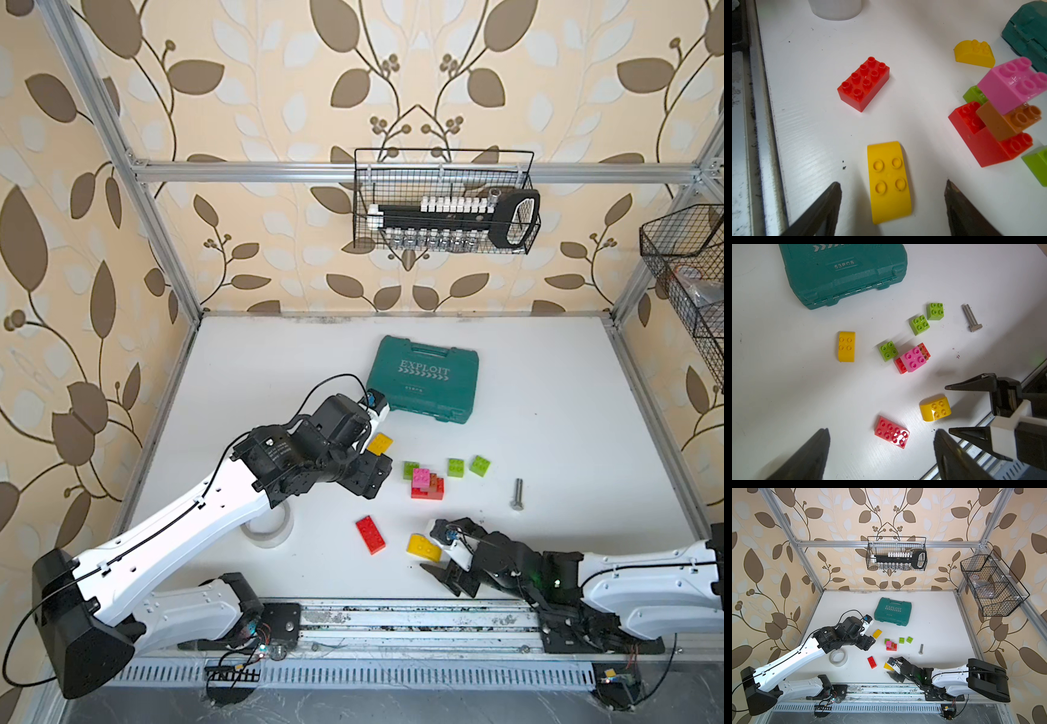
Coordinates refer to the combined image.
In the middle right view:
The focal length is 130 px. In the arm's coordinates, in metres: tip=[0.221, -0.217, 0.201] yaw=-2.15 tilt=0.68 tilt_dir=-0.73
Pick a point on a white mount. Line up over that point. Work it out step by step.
White mount: pixel (1003, 432)
Where the gripper would land: (871, 405)
Offset right in the picture ≈ 0.152 m
Offset up in the picture ≈ -0.017 m
Picture right, in the arm's axes = (cos(yaw), sin(yaw)) = (cos(-2.15), sin(-2.15)) = (-0.547, -0.837)
Picture up, in the arm's axes = (-sin(yaw), cos(yaw)) = (0.837, -0.547)
Move = offset right * picture right + offset up * picture up = 0.152 * (-0.547, -0.837) + (-0.017) * (0.837, -0.547) = (-0.097, -0.118) m
Target = tip + move = (0.221, -0.217) + (-0.097, -0.118) = (0.124, -0.335) m
Distance to move = sqrt((-0.097)^2 + (-0.118)^2) = 0.153 m
Lined up already (within 0.02 m)? 0.153 >= 0.02, so no
